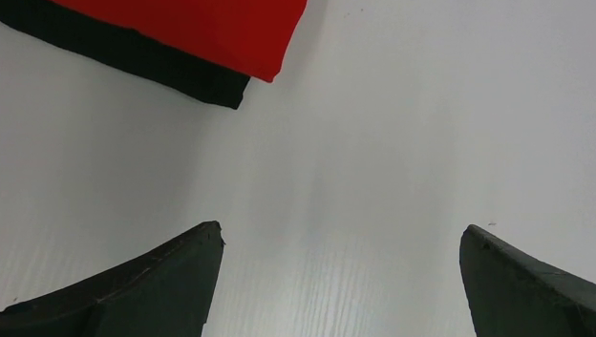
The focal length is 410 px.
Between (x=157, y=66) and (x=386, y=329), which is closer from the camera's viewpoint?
(x=157, y=66)

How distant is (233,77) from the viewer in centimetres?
27.8

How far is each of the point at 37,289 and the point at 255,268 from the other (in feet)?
0.419

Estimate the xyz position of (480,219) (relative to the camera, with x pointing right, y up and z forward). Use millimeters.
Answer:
(164, -45, 355)

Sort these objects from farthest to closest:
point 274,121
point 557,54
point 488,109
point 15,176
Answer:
1. point 557,54
2. point 488,109
3. point 274,121
4. point 15,176

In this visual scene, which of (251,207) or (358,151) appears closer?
(251,207)

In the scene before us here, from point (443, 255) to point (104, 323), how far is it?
1.006ft

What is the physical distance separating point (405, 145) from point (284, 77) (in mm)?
114

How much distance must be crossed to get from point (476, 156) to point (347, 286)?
16.9 centimetres

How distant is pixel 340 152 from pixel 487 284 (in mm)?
213

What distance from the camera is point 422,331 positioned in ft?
1.061

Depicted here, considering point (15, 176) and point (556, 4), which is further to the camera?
point (556, 4)

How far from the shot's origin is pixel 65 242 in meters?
0.258

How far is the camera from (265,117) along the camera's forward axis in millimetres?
305

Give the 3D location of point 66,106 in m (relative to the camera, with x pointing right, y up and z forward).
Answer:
(-0.141, 0.038, 0.267)

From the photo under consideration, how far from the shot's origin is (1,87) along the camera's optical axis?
25.8 centimetres

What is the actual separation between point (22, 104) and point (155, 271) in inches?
8.39

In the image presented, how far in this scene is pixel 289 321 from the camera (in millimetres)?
292

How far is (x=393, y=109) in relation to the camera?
1.117ft

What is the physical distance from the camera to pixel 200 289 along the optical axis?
0.431 ft

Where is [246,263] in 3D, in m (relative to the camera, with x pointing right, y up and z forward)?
(-0.035, -0.066, 0.288)

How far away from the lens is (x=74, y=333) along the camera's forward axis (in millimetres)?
72

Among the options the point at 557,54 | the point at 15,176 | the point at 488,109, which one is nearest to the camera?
the point at 15,176
